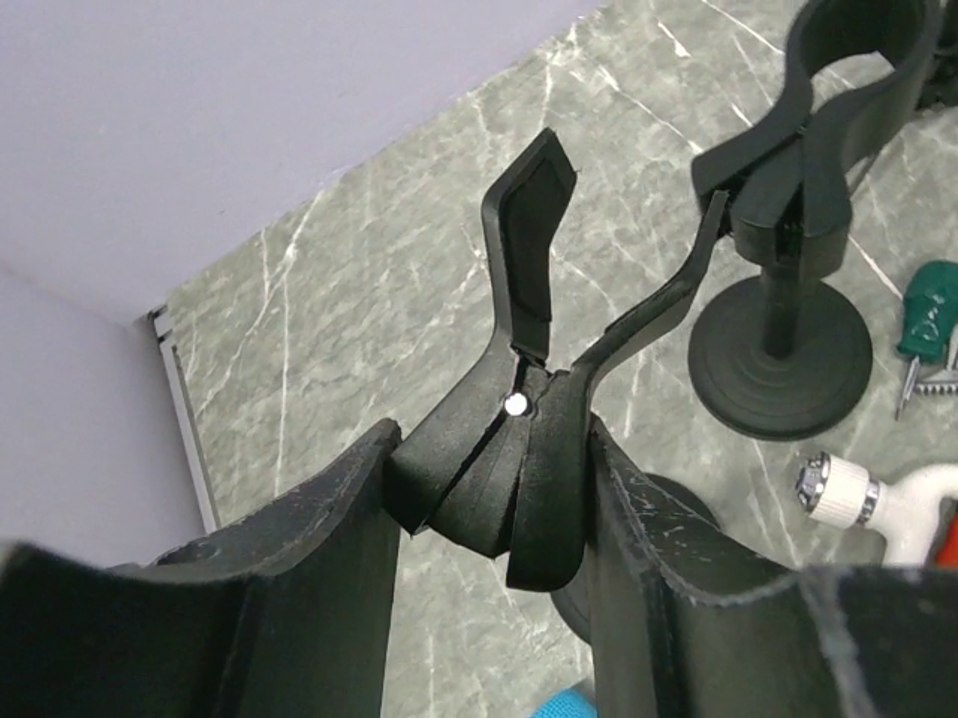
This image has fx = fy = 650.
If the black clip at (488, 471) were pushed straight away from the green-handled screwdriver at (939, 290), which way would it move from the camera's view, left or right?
Left.
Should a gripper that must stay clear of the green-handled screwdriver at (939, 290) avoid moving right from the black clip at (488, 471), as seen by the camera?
Yes.
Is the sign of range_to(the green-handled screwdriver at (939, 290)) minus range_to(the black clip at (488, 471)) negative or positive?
Positive.
